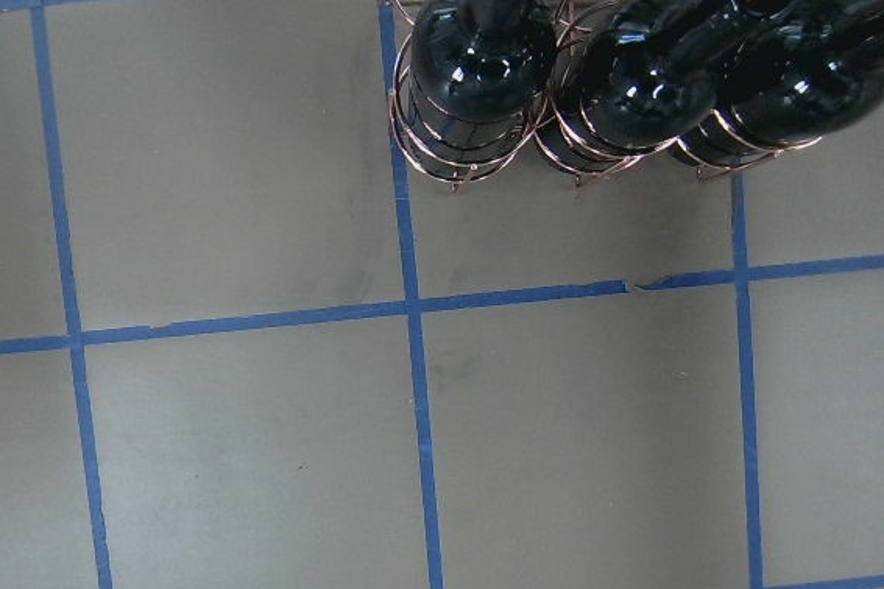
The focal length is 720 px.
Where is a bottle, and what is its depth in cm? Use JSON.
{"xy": [480, 50], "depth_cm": 32.7}
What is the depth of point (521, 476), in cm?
53.1
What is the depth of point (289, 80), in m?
0.506
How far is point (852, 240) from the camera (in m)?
0.518
